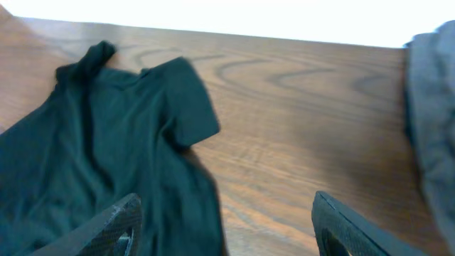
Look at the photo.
The forward distance from the fingertips along the gripper's pointing direction to the dark cloth at (90,150) is 289 mm.
Measured sideways from the fingers, the position of the dark cloth at (90,150) is 248 mm left.
